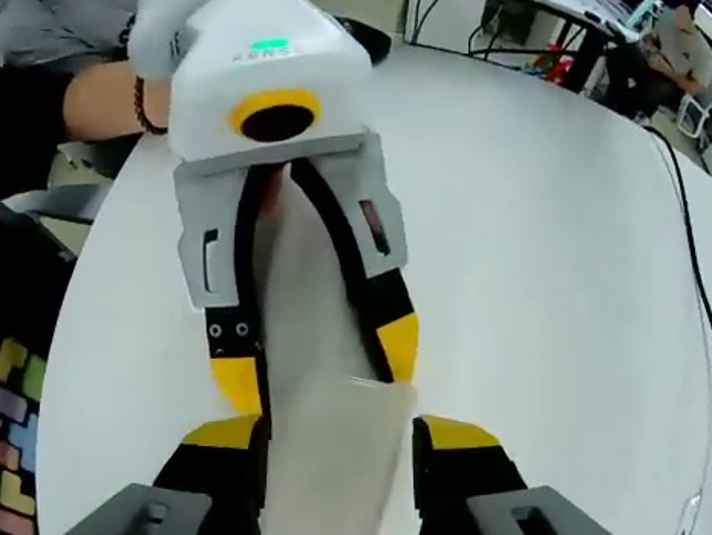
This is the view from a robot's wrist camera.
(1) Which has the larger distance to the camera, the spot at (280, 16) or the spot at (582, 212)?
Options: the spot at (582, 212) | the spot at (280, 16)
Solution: the spot at (582, 212)
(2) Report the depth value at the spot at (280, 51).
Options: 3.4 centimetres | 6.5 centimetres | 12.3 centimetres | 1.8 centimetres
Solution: 6.5 centimetres
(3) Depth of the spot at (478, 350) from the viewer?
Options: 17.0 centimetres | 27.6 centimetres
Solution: 17.0 centimetres
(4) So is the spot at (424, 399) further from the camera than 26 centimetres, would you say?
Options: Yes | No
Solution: No
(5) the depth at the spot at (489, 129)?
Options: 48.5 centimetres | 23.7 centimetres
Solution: 23.7 centimetres
